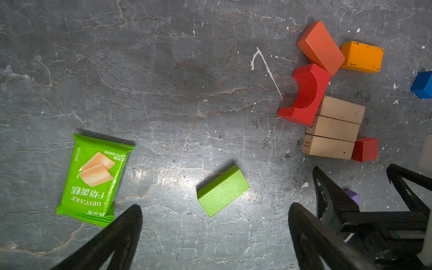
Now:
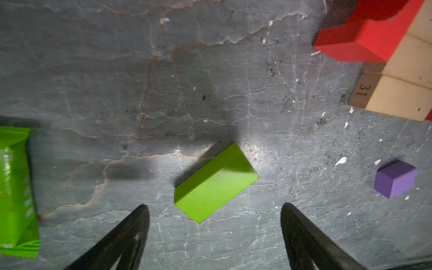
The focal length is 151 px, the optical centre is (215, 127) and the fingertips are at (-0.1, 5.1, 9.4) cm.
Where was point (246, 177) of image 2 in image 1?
[242, 186]
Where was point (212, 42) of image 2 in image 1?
[226, 110]
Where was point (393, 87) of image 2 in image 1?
[323, 142]
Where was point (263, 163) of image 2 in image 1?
[252, 180]
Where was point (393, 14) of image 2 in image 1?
[307, 106]
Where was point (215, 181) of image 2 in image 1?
[223, 187]
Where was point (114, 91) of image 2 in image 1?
[176, 130]
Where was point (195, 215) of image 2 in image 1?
[208, 211]
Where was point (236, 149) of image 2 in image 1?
[236, 168]
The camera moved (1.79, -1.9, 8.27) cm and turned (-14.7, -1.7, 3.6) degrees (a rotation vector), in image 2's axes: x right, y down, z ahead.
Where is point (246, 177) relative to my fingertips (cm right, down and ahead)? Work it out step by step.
In image 1: (242, 186)
Lens distortion: small
Corrected for the turn = (242, 186) rotated by (14.7, 1.7, -3.6) degrees = (247, 143)
Shift in y = 143 − 177 = -34 px
Pixels from centre = 143 − 127 = 16 px
Depth = (focal length × move down − pixels from centre × move ahead) / shift = (151 × (-1.9) − 16 × 8.27) / (-34) = (-286.9 − 132.32) / (-34) = -419.22 / (-34) = 12.3 cm
Right of the camera ≈ 2.5 cm
Down from the camera ≈ 3.8 cm
From the fingertips = (right, down, depth) − fingertips = (2.5, 3.8, 12.3) − (-0.1, 5.1, 9.4) = (2.6, -1.3, 2.9) cm
Would closing now pinch that exact spot? no
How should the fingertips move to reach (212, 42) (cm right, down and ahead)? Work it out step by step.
In image 1: (226, 110)
Lens distortion: small, but non-square pixels can throw off triangulation
Depth ≈ 9.0 cm
Right of the camera ≈ -0.2 cm
Down from the camera ≈ -4.7 cm
From the fingertips = (right, down, depth) − fingertips = (-0.2, -4.7, 9.0) − (-0.1, 5.1, 9.4) = (-0.1, -9.8, -0.4) cm
Would closing now pinch that exact spot? no
